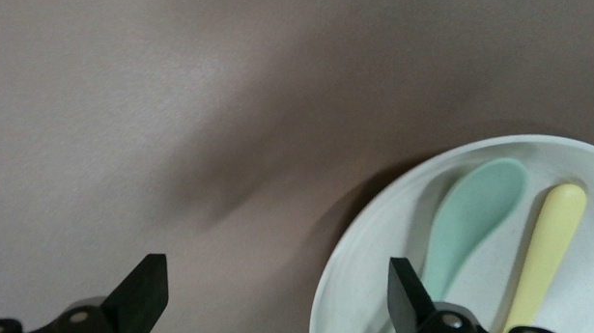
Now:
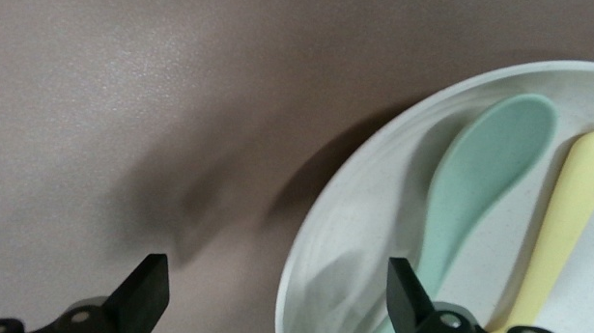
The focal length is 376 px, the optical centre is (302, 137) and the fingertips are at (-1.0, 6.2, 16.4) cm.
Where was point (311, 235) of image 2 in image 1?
[338, 262]
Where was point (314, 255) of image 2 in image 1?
[340, 278]
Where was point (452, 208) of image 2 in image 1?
[449, 243]
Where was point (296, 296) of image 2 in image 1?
[325, 311]
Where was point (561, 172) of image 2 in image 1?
[539, 215]
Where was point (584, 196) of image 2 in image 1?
[559, 235]
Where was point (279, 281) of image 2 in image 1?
[314, 296]
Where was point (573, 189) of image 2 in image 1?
[549, 230]
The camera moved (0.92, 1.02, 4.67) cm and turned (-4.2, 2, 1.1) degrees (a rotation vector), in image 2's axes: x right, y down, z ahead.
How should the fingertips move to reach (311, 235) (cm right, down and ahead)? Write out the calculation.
In image 1: (338, 262)
Lens distortion: small
Without the rotation = (338, 262) rotated by (4.2, -2, -1.1) degrees = (326, 231)
Shift in x = 326 - 311 = 15 px
Pixels from centre = 326 - 302 = 24 px
Depth = (focal length * move right - pixels from centre * move ahead) / shift = (376 * 0.92 - 24 * 4.67) / 15 = (345.92 - 112.08) / 15 = 233.84 / 15 = 15.6 cm
Right of the camera = (x - centre x) * depth / focal length = (311 - 302) * 15.6 / 376 = 0.4 cm
Down from the camera = (y - centre y) * depth / focal length = (235 - 137) * 15.6 / 376 = 4.1 cm
Offset = (right, down, depth) - fingertips = (0.4, 4.1, 15.6) - (-1.0, 6.2, 16.4) = (1.4, -2.1, -0.8) cm
Would the fingertips close on that exact spot? no
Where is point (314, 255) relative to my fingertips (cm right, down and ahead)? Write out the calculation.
In image 1: (340, 278)
Lens distortion: small, but the parallax is too slight for a reliable depth
Estimated depth ~ 15.9 cm
Right of the camera = (x - centre x) * depth / focal length = (314 - 302) * 15.9 / 376 = 0.5 cm
Down from the camera = (y - centre y) * depth / focal length = (255 - 137) * 15.9 / 376 = 5.0 cm
Offset = (right, down, depth) - fingertips = (0.5, 5.0, 15.9) - (-1.0, 6.2, 16.4) = (1.5, -1.2, -0.5) cm
Would the fingertips close on that exact spot? maybe
